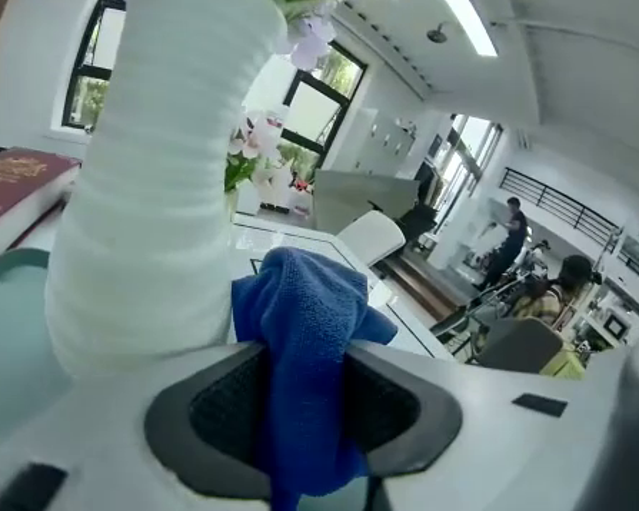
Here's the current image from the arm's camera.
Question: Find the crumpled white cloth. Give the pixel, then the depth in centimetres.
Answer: I'd need a view that shows the crumpled white cloth, and this one doesn't.

Question: Check whether the camera can see a blue cloth.
Answer: Yes

Question: Depth reading at the white ribbed flower pot at (163,159), in centimetres?
Answer: 5.4 centimetres, roughly.

